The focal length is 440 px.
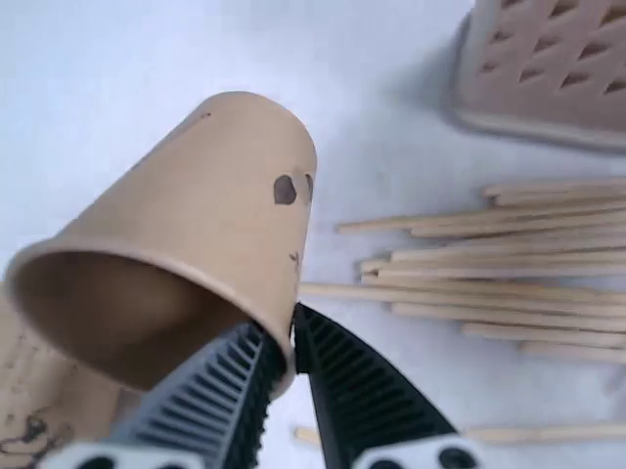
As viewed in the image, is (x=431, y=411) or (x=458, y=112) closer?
(x=431, y=411)

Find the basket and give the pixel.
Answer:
[548, 68]

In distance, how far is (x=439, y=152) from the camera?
0.185 meters

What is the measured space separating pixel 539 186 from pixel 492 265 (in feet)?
0.122

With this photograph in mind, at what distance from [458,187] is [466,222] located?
1.7 cm

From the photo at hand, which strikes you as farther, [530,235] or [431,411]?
[530,235]

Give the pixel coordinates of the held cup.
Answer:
[187,235]

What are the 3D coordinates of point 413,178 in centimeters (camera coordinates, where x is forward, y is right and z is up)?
(18.5, 4.6, 2.1)

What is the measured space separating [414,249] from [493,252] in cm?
2.9

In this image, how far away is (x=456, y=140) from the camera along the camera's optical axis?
185 millimetres

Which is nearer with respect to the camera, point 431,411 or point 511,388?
point 431,411

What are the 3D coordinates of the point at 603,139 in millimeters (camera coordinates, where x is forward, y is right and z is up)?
(176, 119, 35)

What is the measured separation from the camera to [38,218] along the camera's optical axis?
0.202 metres

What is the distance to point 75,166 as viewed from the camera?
204 millimetres

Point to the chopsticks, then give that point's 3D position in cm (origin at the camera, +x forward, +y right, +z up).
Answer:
(489, 275), at (16.9, 7.1, -1.8)

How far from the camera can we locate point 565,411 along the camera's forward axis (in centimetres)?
16.6

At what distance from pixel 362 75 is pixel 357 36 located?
0.061 feet

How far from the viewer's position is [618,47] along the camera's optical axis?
0.478 ft

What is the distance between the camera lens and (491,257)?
0.170 m

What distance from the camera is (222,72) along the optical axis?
20.2 cm
